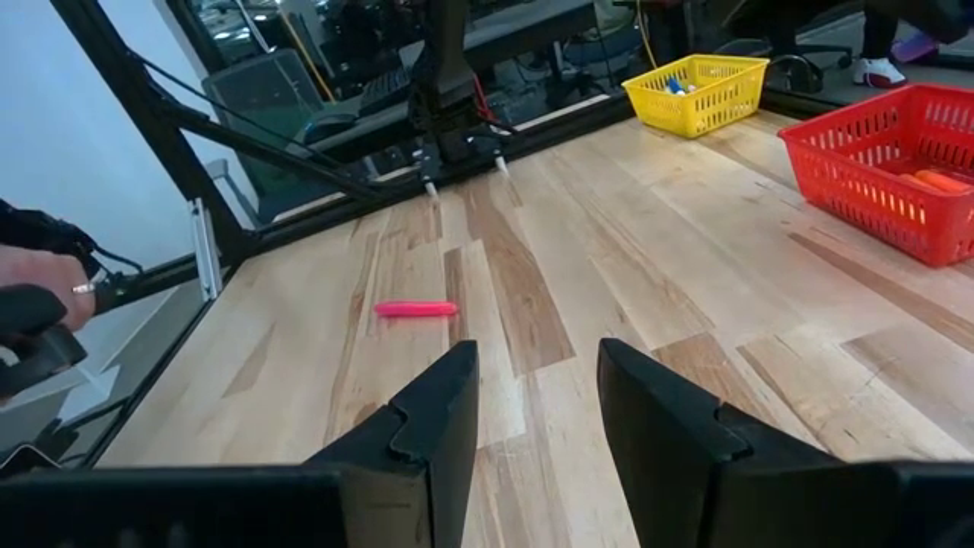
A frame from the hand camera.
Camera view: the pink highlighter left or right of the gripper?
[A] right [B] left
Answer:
[B]
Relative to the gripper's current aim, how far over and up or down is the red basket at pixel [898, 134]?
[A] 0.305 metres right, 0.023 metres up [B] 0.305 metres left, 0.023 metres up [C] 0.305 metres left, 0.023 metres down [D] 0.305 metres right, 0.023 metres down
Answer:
[A]
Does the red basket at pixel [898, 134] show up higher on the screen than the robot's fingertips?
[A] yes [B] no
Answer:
[A]
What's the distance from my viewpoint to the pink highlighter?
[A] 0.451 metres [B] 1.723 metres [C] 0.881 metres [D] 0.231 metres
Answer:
[A]
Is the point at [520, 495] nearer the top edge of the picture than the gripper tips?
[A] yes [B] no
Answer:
[B]
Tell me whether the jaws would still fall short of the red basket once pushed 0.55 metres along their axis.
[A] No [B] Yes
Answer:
[A]
